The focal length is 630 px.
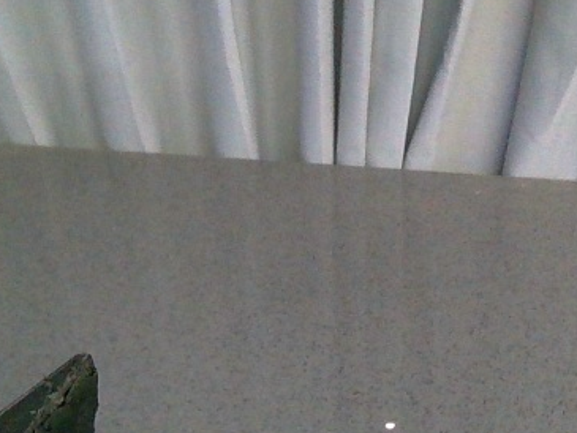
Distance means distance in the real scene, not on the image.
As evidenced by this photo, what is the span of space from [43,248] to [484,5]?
1.474 ft

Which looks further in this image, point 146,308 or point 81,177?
point 81,177

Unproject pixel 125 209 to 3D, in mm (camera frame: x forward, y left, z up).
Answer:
(625, 160, 7)

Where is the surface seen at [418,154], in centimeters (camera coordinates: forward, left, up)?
(65.1, -13.4, 6.4)

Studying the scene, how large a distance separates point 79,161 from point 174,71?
0.497 feet

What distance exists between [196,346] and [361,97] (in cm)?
31.0

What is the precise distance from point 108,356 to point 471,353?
254mm

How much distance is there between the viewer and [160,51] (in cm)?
68.5

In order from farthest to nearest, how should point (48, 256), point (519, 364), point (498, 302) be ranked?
point (48, 256) > point (498, 302) > point (519, 364)

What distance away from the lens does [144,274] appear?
1.728ft

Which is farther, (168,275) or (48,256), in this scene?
(48,256)

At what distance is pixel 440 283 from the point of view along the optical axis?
1.630 feet

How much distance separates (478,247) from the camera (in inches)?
21.17

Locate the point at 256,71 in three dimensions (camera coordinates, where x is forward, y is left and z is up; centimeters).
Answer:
(66.8, 3.3, 15.2)

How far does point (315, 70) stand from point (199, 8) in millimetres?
128

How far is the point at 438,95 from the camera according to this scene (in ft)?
1.981

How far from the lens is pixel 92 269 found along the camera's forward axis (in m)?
0.537

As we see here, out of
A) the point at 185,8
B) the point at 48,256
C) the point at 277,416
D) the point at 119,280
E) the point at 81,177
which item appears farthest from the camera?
the point at 81,177

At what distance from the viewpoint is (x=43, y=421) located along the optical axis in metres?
0.081

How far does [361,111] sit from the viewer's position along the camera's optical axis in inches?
25.10

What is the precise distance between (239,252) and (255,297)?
2.65 inches

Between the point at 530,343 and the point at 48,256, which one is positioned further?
the point at 48,256

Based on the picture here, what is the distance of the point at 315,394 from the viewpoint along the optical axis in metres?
0.403
